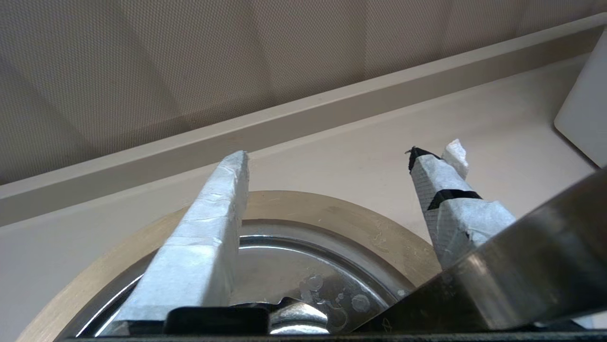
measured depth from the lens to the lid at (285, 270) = 0.186 m
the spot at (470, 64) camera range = 0.268 m
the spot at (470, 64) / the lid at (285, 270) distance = 0.235 m
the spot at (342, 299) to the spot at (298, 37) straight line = 0.191 m
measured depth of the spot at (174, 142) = 0.240 m
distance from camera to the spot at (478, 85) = 0.282 m
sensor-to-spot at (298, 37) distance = 0.239 m
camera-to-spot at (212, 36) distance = 0.216 m
